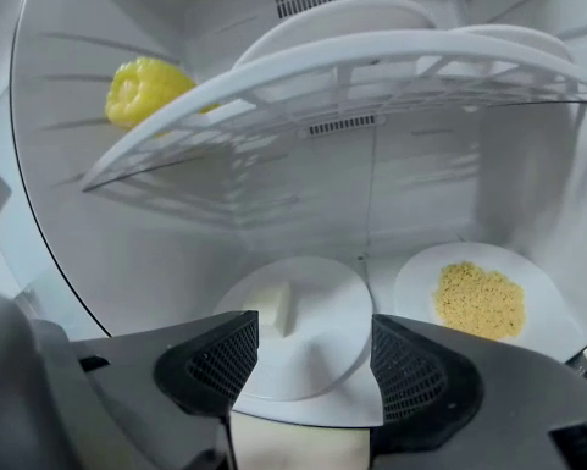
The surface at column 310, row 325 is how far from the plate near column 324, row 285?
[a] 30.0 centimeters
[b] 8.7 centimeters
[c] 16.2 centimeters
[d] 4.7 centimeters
d

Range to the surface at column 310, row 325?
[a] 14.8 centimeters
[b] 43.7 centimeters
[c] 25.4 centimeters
a

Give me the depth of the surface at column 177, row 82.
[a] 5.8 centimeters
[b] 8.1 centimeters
b

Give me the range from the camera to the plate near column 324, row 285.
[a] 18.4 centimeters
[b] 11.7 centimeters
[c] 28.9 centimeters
a

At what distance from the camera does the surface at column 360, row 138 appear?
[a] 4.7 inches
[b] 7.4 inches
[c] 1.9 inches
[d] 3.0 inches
b

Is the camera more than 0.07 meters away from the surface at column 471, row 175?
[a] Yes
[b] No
a

